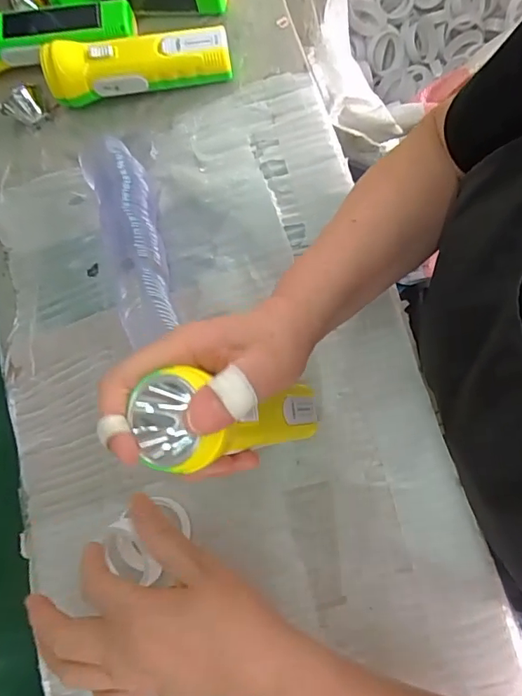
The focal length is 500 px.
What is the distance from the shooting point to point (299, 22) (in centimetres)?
53.5

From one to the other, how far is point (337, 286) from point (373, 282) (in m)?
0.047

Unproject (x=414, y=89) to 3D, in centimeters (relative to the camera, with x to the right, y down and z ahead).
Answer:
(20.8, -34.4, 66.6)

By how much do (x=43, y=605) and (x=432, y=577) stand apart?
25.8cm

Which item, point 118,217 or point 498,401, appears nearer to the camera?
point 498,401

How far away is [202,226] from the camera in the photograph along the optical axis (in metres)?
0.448

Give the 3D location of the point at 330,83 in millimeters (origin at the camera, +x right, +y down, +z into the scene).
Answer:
(74, -271, 524)

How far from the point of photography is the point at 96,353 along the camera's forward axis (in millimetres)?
432

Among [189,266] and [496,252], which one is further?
[189,266]

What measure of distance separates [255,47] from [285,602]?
1.575 feet

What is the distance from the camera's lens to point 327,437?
391mm

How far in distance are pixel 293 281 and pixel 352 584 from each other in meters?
0.224

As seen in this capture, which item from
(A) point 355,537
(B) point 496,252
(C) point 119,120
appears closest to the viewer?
(B) point 496,252

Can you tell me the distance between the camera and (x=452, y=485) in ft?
1.185

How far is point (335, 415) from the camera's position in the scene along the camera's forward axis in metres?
0.393

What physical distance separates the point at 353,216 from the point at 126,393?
191mm

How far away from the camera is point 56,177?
1.531 feet

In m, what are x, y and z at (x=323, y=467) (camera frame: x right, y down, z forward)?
(0.051, 0.094, 0.386)

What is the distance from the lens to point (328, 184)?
44.5 cm

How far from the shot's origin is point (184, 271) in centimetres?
44.3

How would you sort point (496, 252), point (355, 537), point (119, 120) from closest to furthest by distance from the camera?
point (496, 252) → point (355, 537) → point (119, 120)

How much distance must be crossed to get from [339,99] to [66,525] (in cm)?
47.5

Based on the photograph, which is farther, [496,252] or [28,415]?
[28,415]
